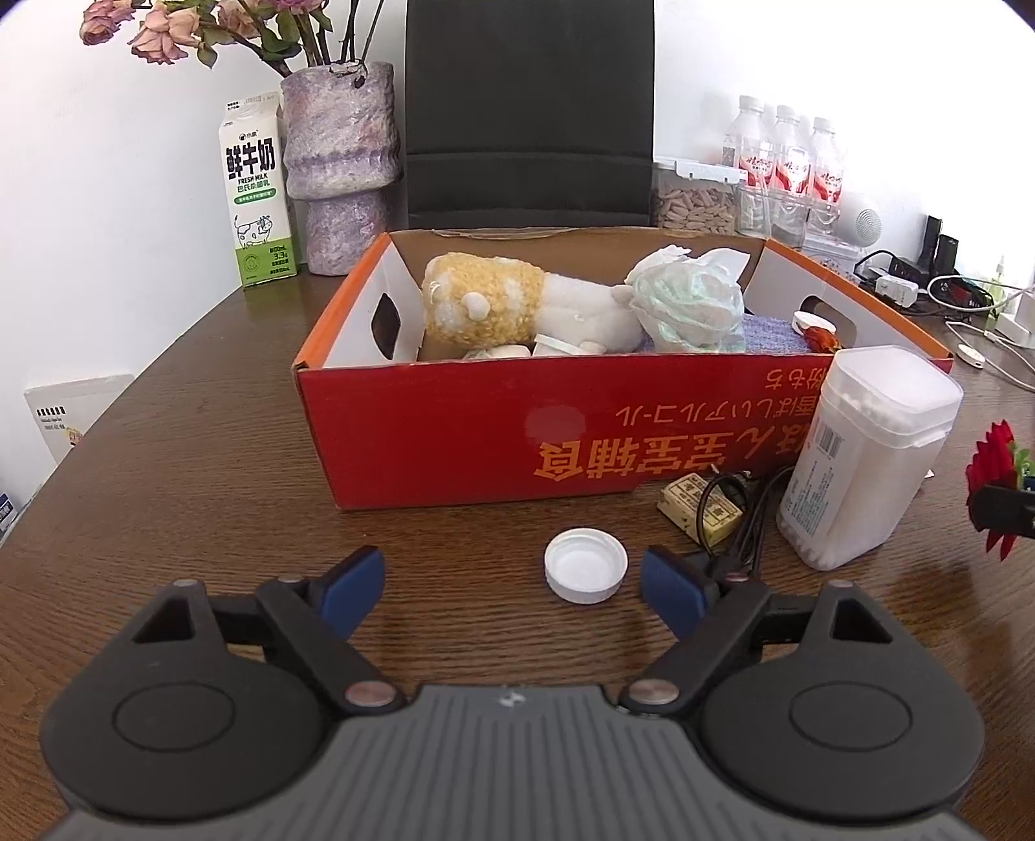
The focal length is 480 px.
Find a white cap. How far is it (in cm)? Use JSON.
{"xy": [586, 563], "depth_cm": 17.0}
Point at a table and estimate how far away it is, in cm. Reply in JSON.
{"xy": [195, 466], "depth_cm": 22.9}
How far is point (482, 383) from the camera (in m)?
0.17
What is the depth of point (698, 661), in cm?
6.6
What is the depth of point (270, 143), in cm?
42.1
